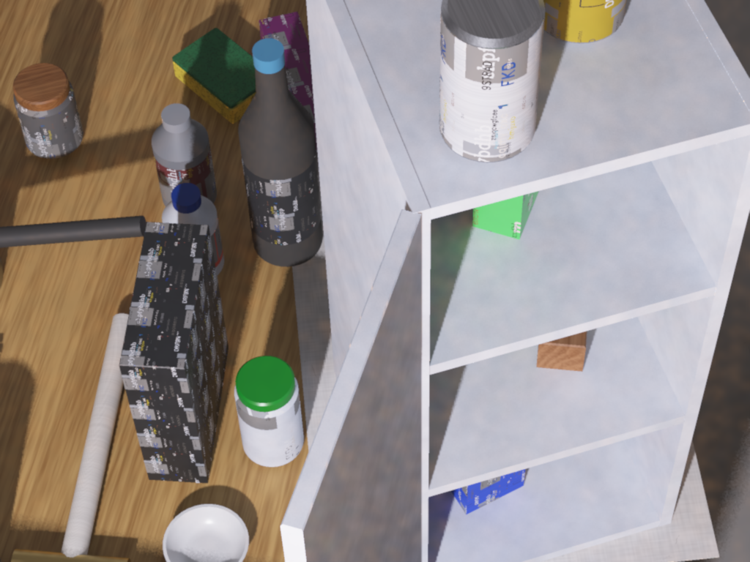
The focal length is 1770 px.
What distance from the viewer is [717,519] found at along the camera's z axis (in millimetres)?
2730

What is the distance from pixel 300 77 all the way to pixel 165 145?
8.41 inches

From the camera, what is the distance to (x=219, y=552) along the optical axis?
170.7 centimetres

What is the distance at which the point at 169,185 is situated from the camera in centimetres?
190.6

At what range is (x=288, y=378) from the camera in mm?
1681

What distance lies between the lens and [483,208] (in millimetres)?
1395

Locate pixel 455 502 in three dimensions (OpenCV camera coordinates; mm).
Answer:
(78, 215, 1722)

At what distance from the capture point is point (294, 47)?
6.663 feet

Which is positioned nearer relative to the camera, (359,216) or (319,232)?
(359,216)

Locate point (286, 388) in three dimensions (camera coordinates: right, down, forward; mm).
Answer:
(-83, 102, 1674)

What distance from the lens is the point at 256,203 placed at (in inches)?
71.88

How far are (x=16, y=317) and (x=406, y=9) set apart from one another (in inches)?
29.47

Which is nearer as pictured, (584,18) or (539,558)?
(584,18)

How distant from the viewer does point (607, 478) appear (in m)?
1.733

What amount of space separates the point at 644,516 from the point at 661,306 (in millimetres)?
390

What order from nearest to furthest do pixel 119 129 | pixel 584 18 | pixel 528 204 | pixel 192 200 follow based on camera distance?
1. pixel 584 18
2. pixel 528 204
3. pixel 192 200
4. pixel 119 129

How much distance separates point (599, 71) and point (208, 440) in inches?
26.04
